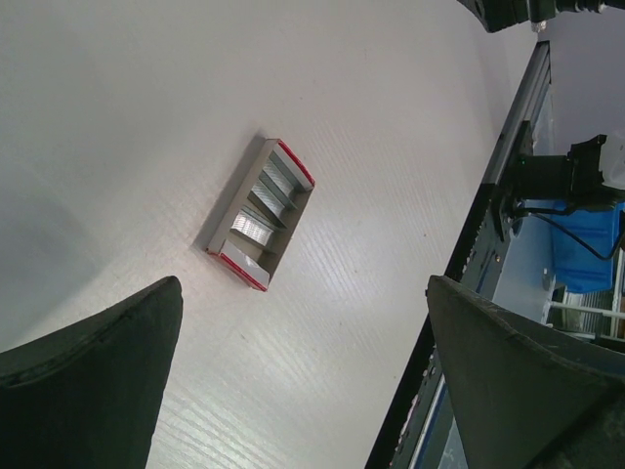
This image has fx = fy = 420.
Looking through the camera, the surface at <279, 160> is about 0.218 m away.
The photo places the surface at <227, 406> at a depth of 0.210 m.
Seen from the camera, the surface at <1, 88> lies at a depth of 0.126 m.
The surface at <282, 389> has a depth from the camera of 0.243 m.
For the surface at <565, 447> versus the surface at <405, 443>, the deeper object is the surface at <405, 443>.
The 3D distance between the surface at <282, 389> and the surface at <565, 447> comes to 0.190 m.
